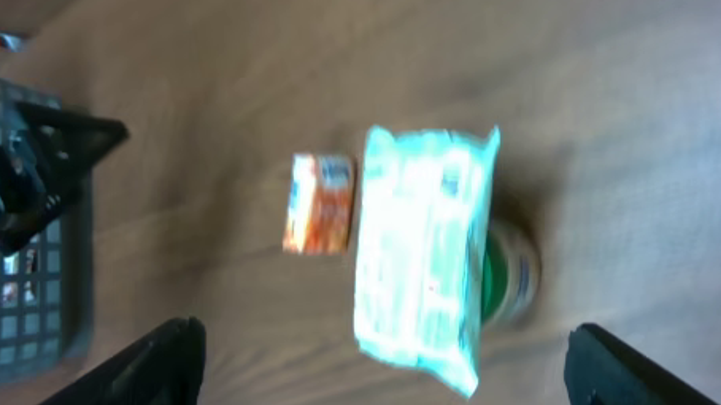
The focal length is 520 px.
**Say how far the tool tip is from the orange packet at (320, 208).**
31.2 cm

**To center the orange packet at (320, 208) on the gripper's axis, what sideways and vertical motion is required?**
left 5.5 cm and down 13.2 cm

